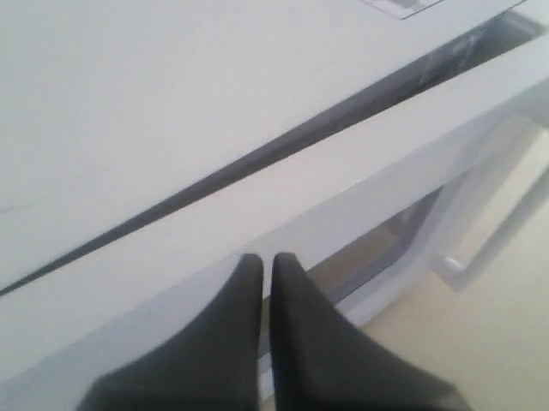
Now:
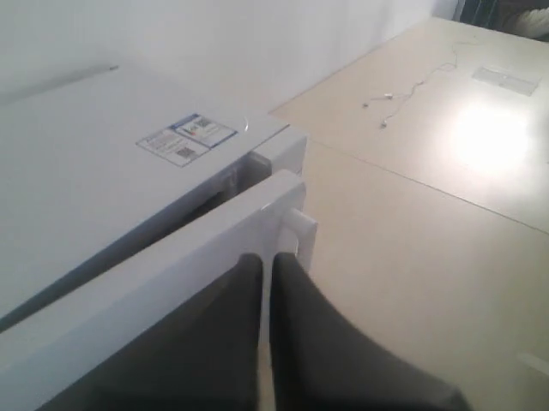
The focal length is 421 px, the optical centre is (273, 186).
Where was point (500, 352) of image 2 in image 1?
out of view
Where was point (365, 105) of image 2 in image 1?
out of view
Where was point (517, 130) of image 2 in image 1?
out of view
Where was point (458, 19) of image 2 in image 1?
out of view
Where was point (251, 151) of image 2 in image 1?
[509, 11]
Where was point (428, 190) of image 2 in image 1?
out of view
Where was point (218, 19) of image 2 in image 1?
out of view
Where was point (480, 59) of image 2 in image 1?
out of view
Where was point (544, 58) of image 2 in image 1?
out of view
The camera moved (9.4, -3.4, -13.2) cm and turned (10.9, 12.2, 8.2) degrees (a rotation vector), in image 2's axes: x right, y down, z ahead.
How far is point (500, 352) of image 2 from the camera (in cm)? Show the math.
Same point in image 1: out of view, so can't triangulate
Depth by eye ≈ 56.8 cm
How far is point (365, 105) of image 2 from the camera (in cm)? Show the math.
Same point in image 1: out of view, so can't triangulate
Depth by eye ≈ 113.9 cm
